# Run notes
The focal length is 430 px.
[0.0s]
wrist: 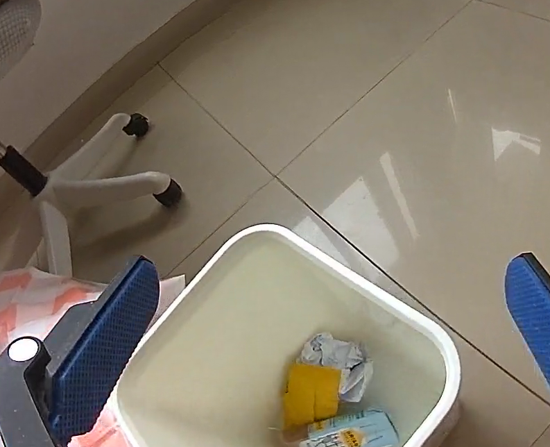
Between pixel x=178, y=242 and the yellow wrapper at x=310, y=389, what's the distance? About 430 mm.
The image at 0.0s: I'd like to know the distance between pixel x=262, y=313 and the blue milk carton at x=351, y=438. About 193 mm.
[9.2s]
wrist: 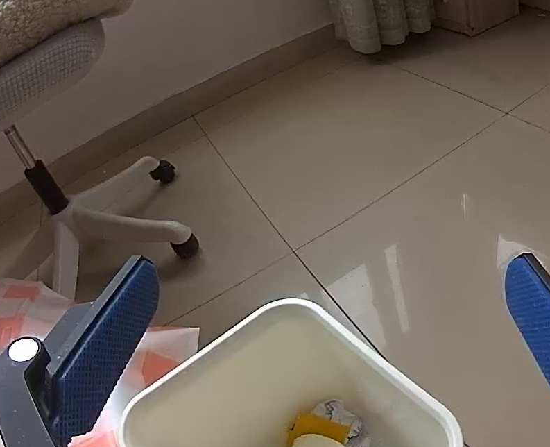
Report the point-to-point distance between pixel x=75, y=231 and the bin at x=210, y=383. About 615 mm.
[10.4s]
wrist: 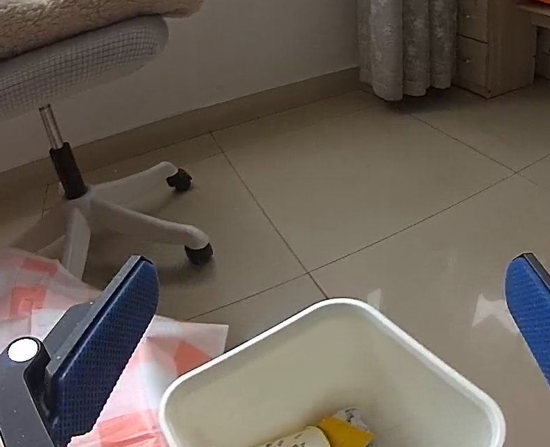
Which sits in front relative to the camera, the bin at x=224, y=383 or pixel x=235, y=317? The bin at x=224, y=383.
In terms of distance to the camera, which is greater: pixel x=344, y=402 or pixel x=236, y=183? Pixel x=236, y=183.
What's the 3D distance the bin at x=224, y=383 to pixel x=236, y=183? About 787 mm.
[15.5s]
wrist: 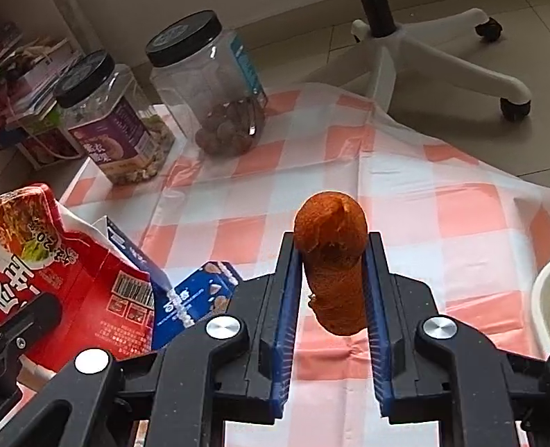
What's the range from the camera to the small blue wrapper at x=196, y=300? About 368 mm.
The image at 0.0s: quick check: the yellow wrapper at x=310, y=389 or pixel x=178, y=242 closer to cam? The yellow wrapper at x=310, y=389.
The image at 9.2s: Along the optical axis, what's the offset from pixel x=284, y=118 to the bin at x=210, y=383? About -782 mm.
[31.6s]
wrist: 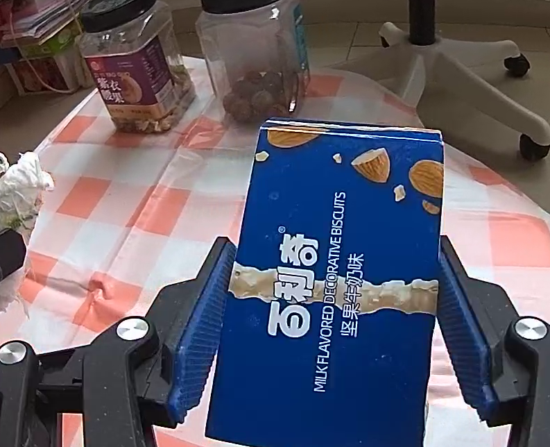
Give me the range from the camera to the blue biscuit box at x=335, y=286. About 108 mm.
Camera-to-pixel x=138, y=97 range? About 462 mm.
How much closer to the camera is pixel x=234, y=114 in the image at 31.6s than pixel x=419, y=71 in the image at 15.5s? 273 mm.
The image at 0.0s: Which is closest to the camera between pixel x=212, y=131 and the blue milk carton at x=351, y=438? The blue milk carton at x=351, y=438.
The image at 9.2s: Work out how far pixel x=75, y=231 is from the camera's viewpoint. About 858 mm.
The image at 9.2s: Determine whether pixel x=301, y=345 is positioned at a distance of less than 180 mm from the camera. No.
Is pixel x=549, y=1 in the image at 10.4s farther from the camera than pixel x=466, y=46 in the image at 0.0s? Yes.
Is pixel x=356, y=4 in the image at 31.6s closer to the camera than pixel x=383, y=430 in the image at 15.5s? No.
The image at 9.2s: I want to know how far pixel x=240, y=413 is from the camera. About 417 mm.
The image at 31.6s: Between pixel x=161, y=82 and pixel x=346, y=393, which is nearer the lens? Pixel x=346, y=393.
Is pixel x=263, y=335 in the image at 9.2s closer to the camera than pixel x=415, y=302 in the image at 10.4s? Yes.
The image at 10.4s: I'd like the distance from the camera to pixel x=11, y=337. About 421 mm.
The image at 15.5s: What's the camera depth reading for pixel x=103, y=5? About 1272 mm.
